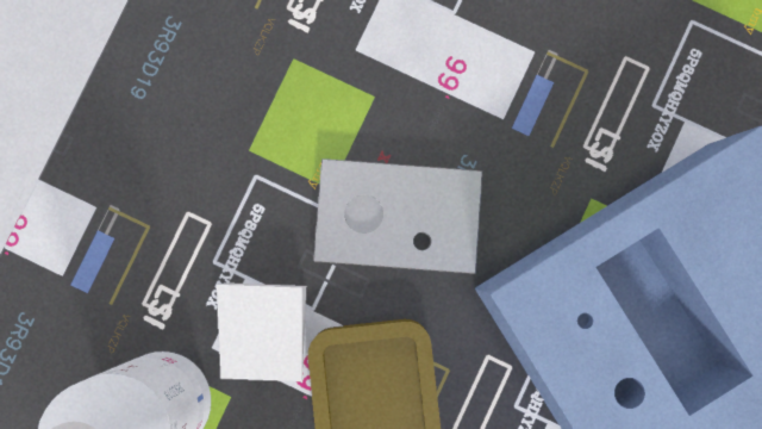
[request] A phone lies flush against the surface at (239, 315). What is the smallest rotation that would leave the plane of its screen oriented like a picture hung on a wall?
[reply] about 67 degrees
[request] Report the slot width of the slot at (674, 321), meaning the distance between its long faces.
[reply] about 4 cm
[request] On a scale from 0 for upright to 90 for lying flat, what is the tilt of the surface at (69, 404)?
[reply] about 29 degrees
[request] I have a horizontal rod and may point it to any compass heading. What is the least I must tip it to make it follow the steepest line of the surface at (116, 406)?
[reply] about 61 degrees
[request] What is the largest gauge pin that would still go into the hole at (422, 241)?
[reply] about 1 cm
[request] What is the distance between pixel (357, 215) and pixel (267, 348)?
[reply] about 9 cm
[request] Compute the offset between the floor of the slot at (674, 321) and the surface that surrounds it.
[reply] about 4 cm
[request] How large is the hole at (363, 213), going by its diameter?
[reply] about 2 cm
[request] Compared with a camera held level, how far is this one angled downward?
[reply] about 87 degrees
